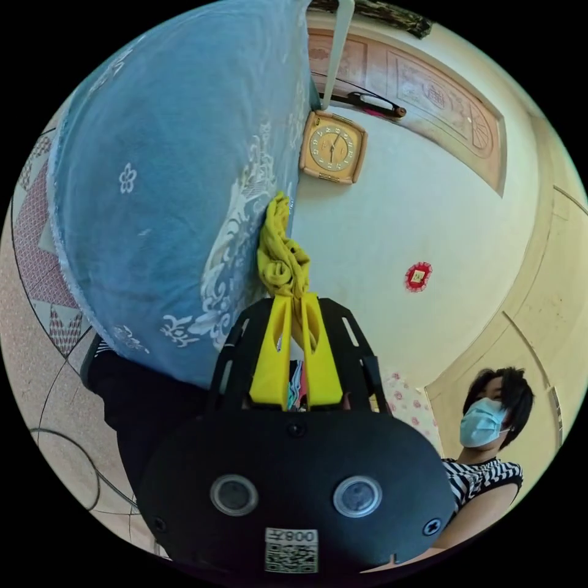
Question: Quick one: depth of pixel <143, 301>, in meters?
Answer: Depth: 0.127m.

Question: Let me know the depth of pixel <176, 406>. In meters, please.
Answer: Around 0.212m.

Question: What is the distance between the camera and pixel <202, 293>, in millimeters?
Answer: I'd say 153mm.

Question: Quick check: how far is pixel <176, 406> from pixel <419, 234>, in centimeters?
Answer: The distance is about 148.2cm.

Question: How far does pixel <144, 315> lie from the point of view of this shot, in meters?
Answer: That's 0.140m.

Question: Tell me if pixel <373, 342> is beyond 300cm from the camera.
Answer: no

